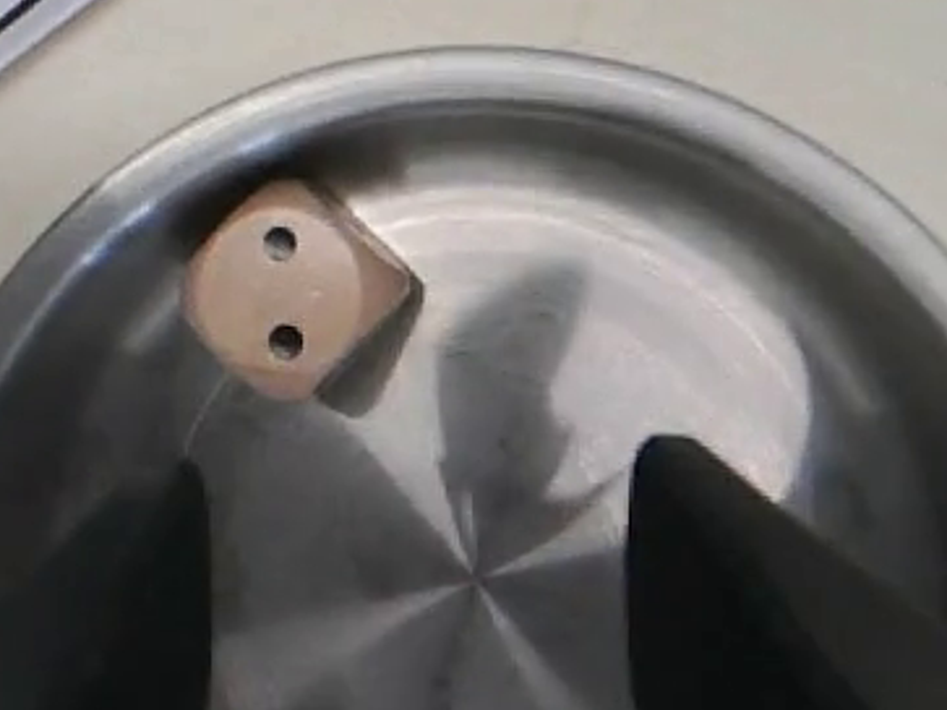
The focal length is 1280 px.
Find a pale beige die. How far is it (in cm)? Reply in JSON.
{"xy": [290, 288], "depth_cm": 20.3}
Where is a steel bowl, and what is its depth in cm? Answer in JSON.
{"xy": [643, 262], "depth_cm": 22.3}
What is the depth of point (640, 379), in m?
0.223
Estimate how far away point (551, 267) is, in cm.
22.5
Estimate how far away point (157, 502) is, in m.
0.111
